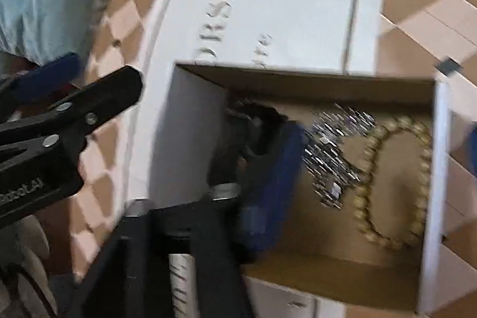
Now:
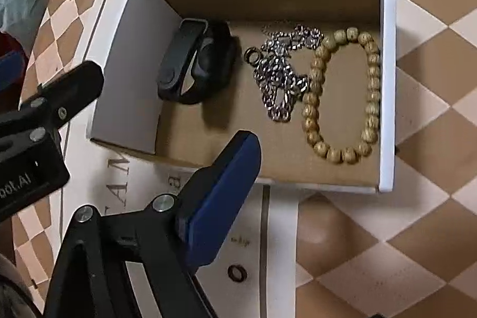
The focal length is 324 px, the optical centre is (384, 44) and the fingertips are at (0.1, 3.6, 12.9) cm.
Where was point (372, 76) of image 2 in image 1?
[424, 171]
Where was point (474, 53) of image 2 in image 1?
out of view
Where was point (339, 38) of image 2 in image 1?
[391, 127]
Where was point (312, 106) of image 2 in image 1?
[363, 198]
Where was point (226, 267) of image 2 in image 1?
out of view
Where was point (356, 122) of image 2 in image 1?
[406, 212]
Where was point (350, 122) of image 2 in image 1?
[400, 211]
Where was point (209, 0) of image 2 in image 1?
[254, 86]
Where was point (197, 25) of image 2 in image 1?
[244, 122]
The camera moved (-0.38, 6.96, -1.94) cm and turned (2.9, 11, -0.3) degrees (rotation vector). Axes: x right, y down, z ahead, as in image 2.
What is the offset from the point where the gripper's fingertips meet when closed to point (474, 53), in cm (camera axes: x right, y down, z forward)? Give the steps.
Same point in image 1: out of view, so can't triangulate
Depth by eye ≈ 22.7 cm
Right of the camera = (x − centre x) × depth ÷ focal length = (474 − 384) × 22.7 ÷ 324 = 6.3 cm
Down from the camera = (y − centre y) × depth ÷ focal length = (53 − 44) × 22.7 ÷ 324 = 0.6 cm
From the fingertips = (right, down, depth) − fingertips = (6.3, 0.6, 22.7) − (0.1, 3.6, 12.9) = (6.2, -3.0, 9.8) cm
Between the fingers? no
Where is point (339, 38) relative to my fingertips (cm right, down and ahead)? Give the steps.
Same point in image 1: (391, 127)
Lens distortion: small
With the camera's turn undone = (391, 127) rotated by (-2.9, -11, 0.3) degrees = (327, 146)
Shift in y = 146 − 38 = 108 px
Pixels from centre = 146 − 44 = 102 px
Depth = (focal length × move down − pixels from centre × move ahead) ÷ shift = (324 × 6.96 − 102 × (-1.94)) ÷ 108 = (2255.04 − (-197.88)) ÷ 108 = 2452.92 ÷ 108 = 22.7 cm
Right of the camera = (x − centre x) × depth ÷ focal length = (339 − 384) × 22.7 ÷ 324 = -3.2 cm
Down from the camera = (y − centre y) × depth ÷ focal length = (38 − 44) × 22.7 ÷ 324 = -0.4 cm
From the fingertips = (right, down, depth) − fingertips = (-3.2, -0.4, 22.7) − (0.1, 3.6, 12.9) = (-3.3, -4.0, 9.8) cm
Between the fingers? no
